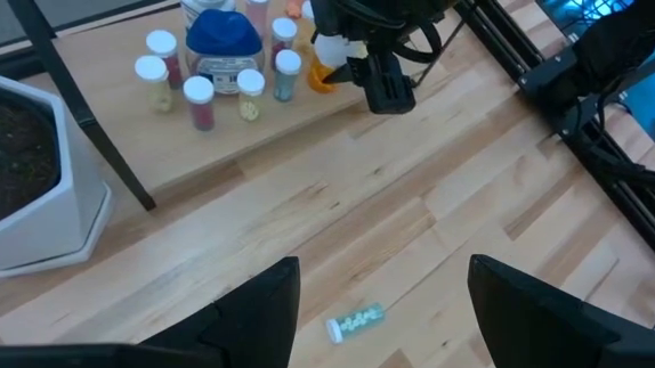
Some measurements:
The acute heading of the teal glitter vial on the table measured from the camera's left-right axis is 18°.
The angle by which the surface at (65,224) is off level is 86°.
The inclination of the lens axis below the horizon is 64°.
